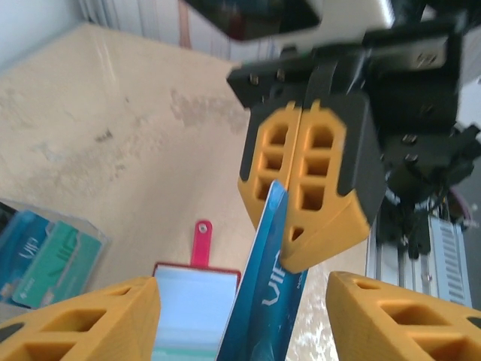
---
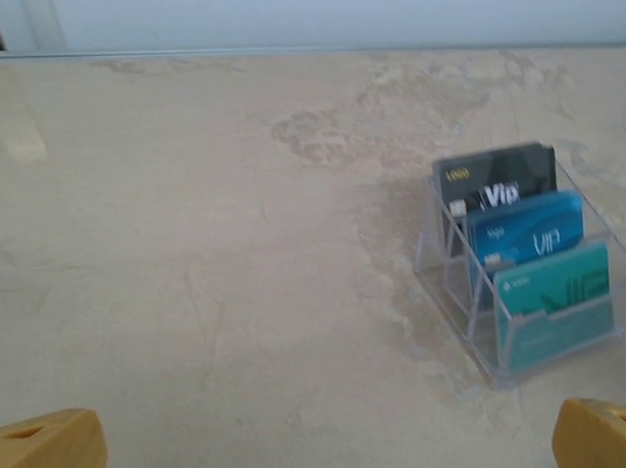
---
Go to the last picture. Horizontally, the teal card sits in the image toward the right.
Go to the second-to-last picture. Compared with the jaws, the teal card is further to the left in the image.
